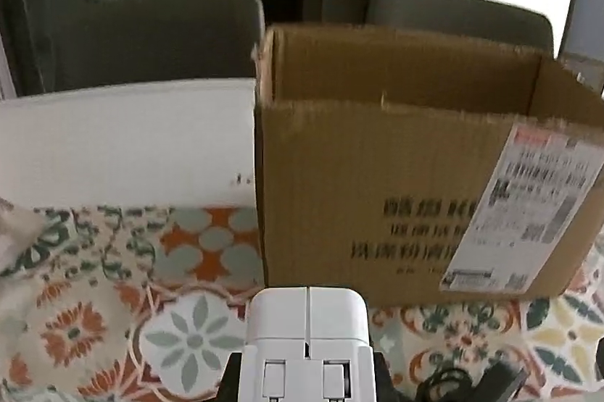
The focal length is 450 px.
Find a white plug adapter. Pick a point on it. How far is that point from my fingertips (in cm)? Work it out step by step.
Where the fingertips would meet: at (304, 370), depth ≈ 13.1 cm
White plug adapter: at (307, 377), depth ≈ 9.1 cm
Forward = object depth - fingertip depth = 9.1 - 13.1 = -4.0 cm
Right of the fingertips ≈ 0.1 cm
Down from the fingertips ≈ -0.9 cm
Distance = √(forward² + right² + down²) = √((-4.0)² + 0.1² + (-0.9)²) = 4.1 cm
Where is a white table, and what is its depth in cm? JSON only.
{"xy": [108, 123], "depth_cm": 52.1}
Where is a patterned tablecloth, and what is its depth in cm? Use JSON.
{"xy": [108, 327], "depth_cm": 29.8}
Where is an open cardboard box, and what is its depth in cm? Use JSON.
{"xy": [425, 174], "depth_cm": 23.4}
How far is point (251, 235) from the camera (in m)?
0.370
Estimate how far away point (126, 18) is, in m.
0.612
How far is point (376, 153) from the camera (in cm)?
22.4
